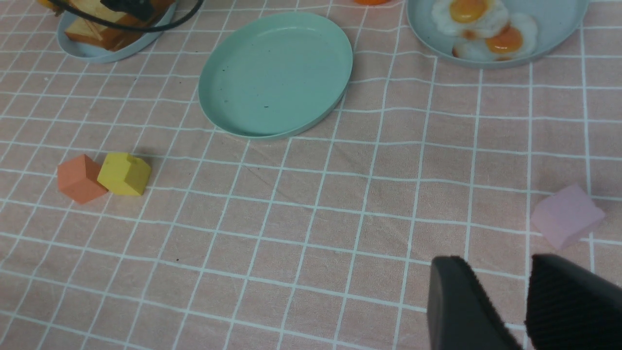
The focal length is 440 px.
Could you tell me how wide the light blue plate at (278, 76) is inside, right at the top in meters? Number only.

0.178

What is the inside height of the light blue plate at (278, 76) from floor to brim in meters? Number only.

0.015

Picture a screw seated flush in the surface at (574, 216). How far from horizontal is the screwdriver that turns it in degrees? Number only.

90

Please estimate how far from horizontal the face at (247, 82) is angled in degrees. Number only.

0

